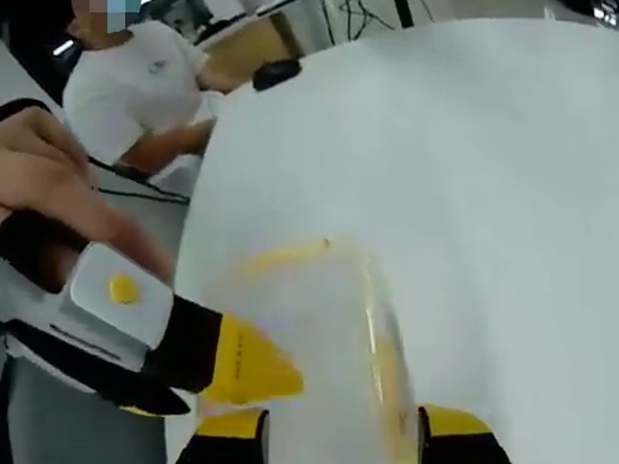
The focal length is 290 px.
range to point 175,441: 8.3 inches
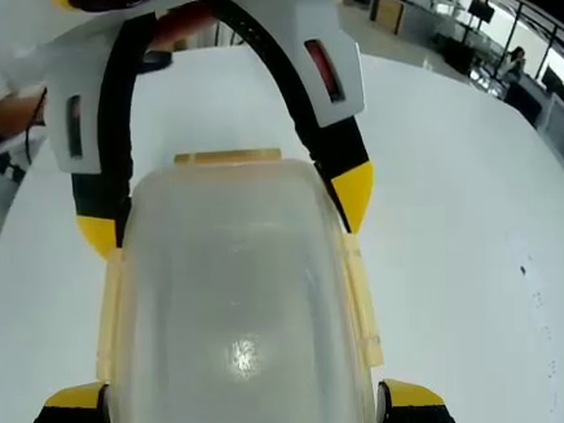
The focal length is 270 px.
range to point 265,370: 5.6 inches
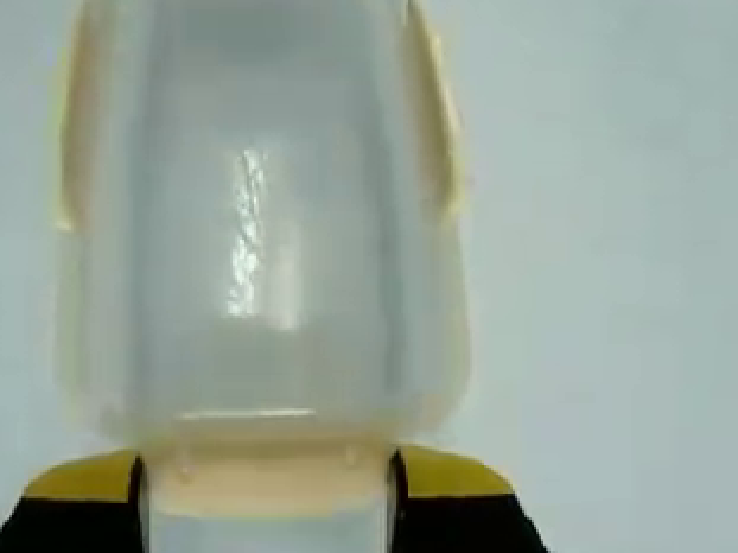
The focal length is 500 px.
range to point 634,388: 8.8 inches
